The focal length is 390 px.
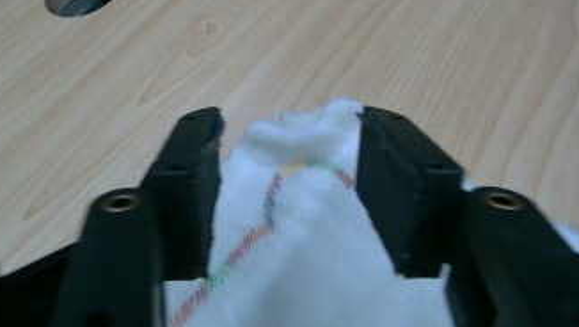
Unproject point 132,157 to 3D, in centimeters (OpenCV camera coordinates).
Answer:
(-7.6, -0.3, 18.2)

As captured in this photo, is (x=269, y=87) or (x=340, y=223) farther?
(x=269, y=87)

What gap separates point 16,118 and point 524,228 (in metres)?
0.227

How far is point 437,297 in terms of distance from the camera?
0.480ft

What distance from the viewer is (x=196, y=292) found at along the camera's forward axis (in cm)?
15.2

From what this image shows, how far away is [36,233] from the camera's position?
0.538 feet

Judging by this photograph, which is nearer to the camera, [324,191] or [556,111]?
[324,191]

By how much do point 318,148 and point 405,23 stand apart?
3.89 inches

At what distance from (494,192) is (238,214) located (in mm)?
109

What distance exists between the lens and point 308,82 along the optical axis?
0.664 feet

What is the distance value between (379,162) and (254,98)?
0.114 m

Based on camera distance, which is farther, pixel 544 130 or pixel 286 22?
pixel 286 22

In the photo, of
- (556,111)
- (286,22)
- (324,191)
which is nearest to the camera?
(324,191)

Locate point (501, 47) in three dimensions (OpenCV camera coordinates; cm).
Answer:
(11.4, -6.3, 21.2)

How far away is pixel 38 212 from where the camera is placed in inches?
6.64

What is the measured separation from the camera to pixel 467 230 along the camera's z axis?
74 millimetres

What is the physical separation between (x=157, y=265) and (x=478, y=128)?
6.68 inches

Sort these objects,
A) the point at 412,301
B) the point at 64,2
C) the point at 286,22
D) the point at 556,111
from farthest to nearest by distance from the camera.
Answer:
the point at 64,2 → the point at 286,22 → the point at 556,111 → the point at 412,301

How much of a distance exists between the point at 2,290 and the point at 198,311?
3.71 inches

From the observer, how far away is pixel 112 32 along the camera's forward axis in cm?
22.3

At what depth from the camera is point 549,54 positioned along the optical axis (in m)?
0.210

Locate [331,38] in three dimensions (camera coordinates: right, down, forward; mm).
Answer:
(23, -71, 218)

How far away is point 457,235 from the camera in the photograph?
0.263ft
